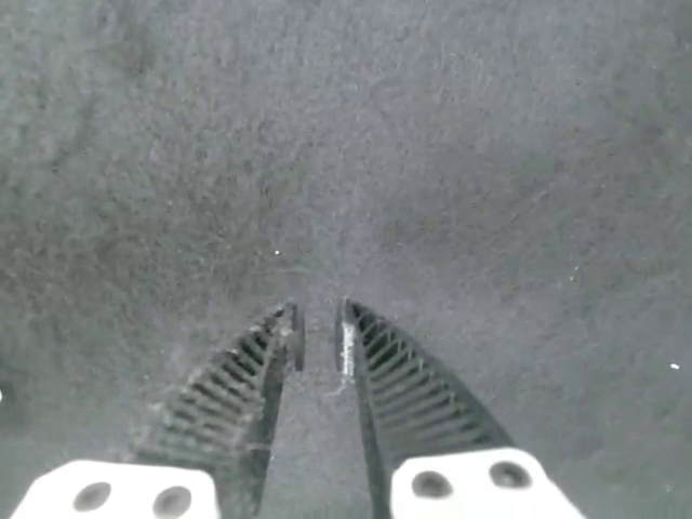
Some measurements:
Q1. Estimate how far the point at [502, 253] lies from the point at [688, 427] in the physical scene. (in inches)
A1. ~3.9 in

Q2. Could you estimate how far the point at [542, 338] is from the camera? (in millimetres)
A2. ~163 mm

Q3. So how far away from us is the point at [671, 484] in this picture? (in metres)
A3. ~0.184 m

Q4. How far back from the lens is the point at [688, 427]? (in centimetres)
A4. ~17.5 cm

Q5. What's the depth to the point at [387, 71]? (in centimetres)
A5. ~13.5 cm

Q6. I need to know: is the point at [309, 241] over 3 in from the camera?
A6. Yes

